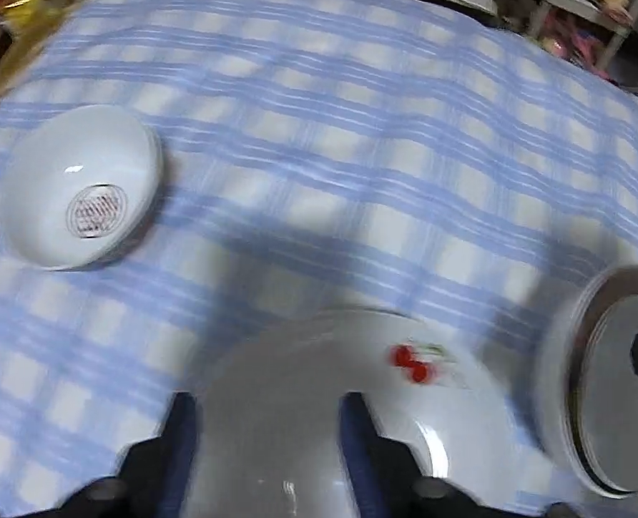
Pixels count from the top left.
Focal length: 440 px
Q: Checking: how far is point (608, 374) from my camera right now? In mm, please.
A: Around 192mm.
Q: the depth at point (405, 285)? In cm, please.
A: Around 27cm.
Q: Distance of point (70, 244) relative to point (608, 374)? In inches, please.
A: Around 13in.
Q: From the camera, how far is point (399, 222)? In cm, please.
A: Around 28cm.
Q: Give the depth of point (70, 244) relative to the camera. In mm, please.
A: Around 269mm.
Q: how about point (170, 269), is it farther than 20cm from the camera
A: Yes.
